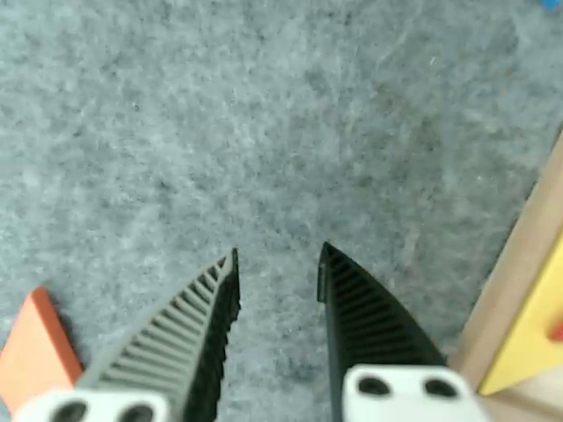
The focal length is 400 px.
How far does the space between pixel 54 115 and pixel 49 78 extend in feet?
0.039

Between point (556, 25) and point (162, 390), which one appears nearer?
point (162, 390)

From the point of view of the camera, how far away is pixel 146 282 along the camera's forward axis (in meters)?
0.145

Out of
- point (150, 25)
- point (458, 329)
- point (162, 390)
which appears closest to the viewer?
point (162, 390)

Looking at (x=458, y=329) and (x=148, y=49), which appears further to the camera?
(x=458, y=329)

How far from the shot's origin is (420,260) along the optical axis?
0.489 feet

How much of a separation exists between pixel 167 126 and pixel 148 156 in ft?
0.041

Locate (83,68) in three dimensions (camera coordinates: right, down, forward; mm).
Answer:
(-65, -48, 131)

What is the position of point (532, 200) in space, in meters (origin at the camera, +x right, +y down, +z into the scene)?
(0.092, -0.004, 0.145)

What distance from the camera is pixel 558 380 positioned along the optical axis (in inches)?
6.25

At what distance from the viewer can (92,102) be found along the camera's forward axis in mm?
133

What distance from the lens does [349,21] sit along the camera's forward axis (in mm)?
134

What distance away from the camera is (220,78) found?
134mm

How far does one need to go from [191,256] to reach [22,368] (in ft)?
0.231

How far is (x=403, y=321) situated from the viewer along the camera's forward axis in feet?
0.309

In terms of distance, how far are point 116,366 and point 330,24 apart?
0.393ft

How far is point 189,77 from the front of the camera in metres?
0.134

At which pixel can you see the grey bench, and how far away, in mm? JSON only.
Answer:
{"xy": [263, 105], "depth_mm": 137}
